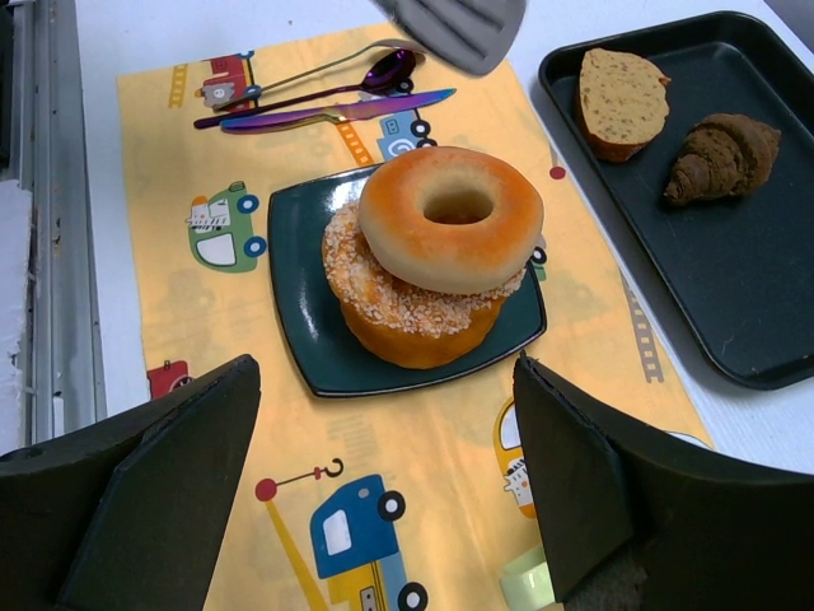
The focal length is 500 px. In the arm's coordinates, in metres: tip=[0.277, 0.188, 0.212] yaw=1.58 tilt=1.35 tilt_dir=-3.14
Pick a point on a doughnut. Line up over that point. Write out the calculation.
Doughnut: at (450, 219)
Where the gripper would land: (387, 470)
Gap right in the picture: about 0.032 m
Gap up in the picture: about 0.117 m
Picture right, in the arm's axes = (cos(yaw), sin(yaw)) = (cos(1.58), sin(1.58)) = (-0.009, 1.000)
Picture up, in the arm's axes = (-sin(yaw), cos(yaw)) = (-1.000, -0.009)
Move = gap right * picture right + gap up * picture up = 0.032 * (-0.009, 1.000) + 0.117 * (-1.000, -0.009) = (-0.117, 0.031) m
Target = tip + move = (0.277, 0.188) + (-0.117, 0.031) = (0.160, 0.219) m
Distance to move = sqrt((-0.117)^2 + 0.031^2) = 0.121 m
Lined up before the move (within 0.02 m)? 0.121 >= 0.02, so no
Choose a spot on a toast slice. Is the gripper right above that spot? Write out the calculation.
Toast slice: at (623, 108)
Where the gripper would land: (387, 470)
Gap right in the picture: about 0.197 m
Gap up in the picture: about 0.298 m
Picture right, in the arm's axes = (cos(yaw), sin(yaw)) = (cos(1.58), sin(1.58)) = (-0.009, 1.000)
Picture up, in the arm's axes = (-sin(yaw), cos(yaw)) = (-1.000, -0.009)
Move = gap right * picture right + gap up * picture up = 0.197 * (-0.009, 1.000) + 0.298 * (-1.000, -0.009) = (-0.300, 0.194) m
Target = tip + move = (0.277, 0.188) + (-0.300, 0.194) = (-0.023, 0.382) m
Distance to move = sqrt((-0.300)^2 + 0.194^2) = 0.357 m
Lined up (within 0.02 m)? 0.357 >= 0.02, so no
